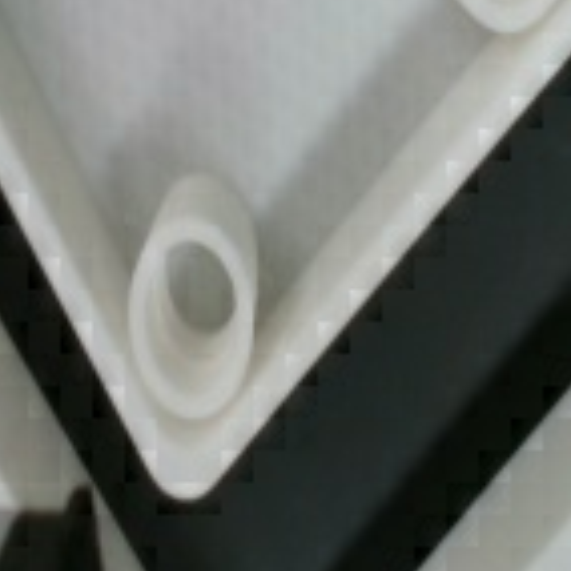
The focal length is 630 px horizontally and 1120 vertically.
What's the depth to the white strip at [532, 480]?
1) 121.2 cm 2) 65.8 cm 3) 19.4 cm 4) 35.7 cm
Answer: 3)
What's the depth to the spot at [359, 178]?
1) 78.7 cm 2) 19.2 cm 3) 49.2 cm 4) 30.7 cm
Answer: 2)
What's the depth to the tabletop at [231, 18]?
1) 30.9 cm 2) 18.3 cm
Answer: 2)
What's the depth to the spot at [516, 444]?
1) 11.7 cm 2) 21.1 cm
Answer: 2)
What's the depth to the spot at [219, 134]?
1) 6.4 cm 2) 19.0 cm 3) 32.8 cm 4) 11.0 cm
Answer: 2)
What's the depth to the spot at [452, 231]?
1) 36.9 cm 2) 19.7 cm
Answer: 2)
